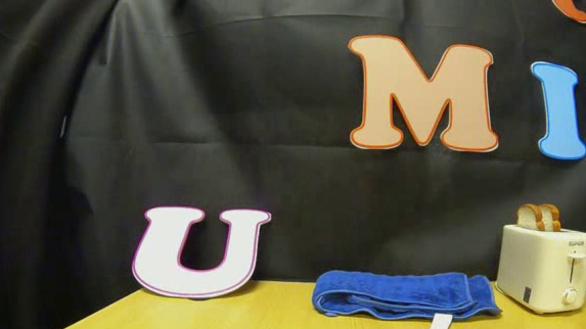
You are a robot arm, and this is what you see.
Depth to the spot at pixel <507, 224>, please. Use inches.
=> Roughly 24.7 inches
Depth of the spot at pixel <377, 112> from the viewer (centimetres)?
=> Roughly 69.7 centimetres
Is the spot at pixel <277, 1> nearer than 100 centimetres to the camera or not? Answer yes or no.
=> Yes
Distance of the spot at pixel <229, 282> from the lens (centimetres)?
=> Roughly 57.3 centimetres
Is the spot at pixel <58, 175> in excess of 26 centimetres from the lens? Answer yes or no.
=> Yes
